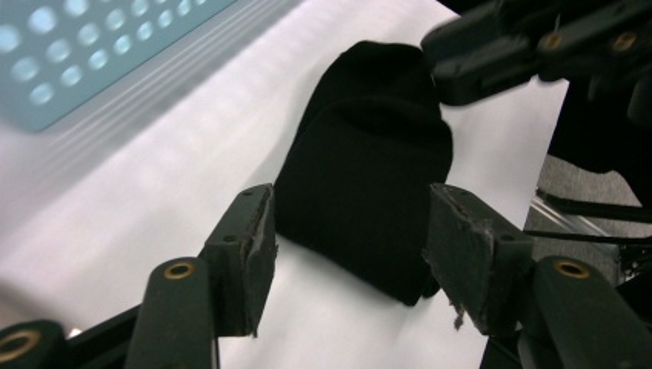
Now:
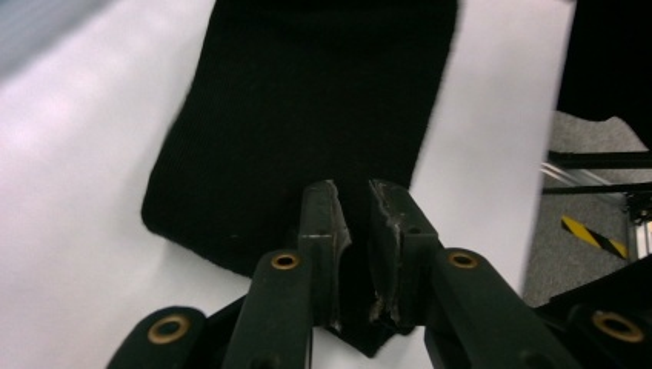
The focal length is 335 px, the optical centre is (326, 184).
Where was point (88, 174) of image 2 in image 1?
[229, 168]
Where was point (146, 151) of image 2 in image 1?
[265, 158]
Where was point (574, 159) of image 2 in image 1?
[573, 205]
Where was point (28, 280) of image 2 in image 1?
[198, 230]
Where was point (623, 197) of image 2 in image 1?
[616, 248]
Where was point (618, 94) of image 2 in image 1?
[618, 150]
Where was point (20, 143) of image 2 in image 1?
[189, 143]
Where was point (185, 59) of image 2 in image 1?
[288, 96]
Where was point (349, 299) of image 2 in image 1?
[393, 270]
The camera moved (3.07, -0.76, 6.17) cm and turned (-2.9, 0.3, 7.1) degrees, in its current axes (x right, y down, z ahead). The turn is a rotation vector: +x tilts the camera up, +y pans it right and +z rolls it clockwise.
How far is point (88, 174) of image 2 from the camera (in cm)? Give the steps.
Match in image 1: (229, 168)
Lens distortion: small
Corrected for the turn = (229, 168) rotated by (2.9, -0.3, -7.1) degrees = (225, 163)
Shift in x = 225 − 88 = 137 px
Pixels from centre = 225 − 326 = -101 px
Depth = (focal length × move right − pixels from centre × move ahead) / shift = (335 × 3.07 − (-101) × 6.17) / 137 = (1028.45 − (-623.17)) / 137 = 1651.62 / 137 = 12.1 cm
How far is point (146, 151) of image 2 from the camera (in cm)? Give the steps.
Match in image 1: (265, 158)
Lens distortion: small
Corrected for the turn = (265, 158) rotated by (2.9, -0.3, -7.1) degrees = (259, 149)
Shift in x = 259 − 146 = 113 px
Pixels from centre = 259 − 326 = -67 px
Depth = (focal length × move right − pixels from centre × move ahead) / shift = (335 × 3.07 − (-67) × 6.17) / 113 = (1028.45 − (-413.39)) / 113 = 1441.84 / 113 = 12.8 cm
